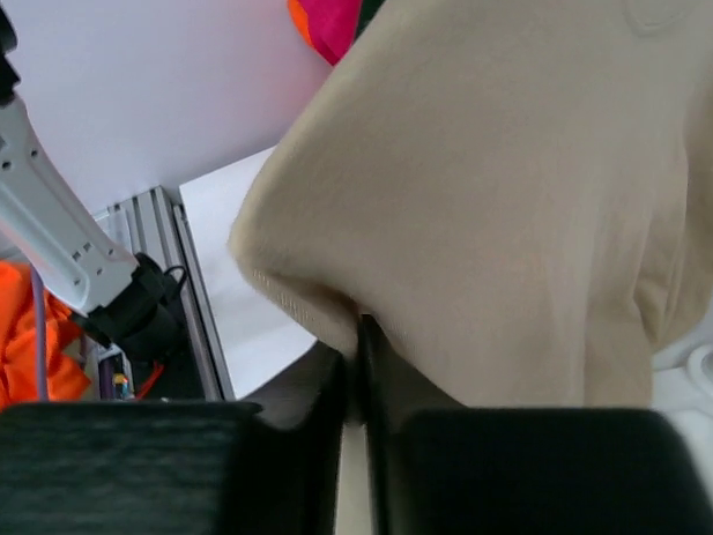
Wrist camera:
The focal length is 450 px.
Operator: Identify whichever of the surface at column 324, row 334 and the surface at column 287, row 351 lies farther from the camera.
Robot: the surface at column 287, row 351
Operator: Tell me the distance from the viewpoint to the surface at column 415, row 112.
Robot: about 0.122 meters
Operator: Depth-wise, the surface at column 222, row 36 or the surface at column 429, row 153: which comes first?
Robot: the surface at column 429, row 153
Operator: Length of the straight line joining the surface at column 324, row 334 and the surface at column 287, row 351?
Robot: about 0.402 meters
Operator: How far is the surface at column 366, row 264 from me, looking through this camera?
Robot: about 0.120 meters
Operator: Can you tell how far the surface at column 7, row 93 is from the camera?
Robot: about 0.255 meters
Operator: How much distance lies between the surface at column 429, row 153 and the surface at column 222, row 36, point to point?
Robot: about 0.599 meters
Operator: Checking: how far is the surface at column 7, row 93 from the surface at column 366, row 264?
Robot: about 0.261 meters
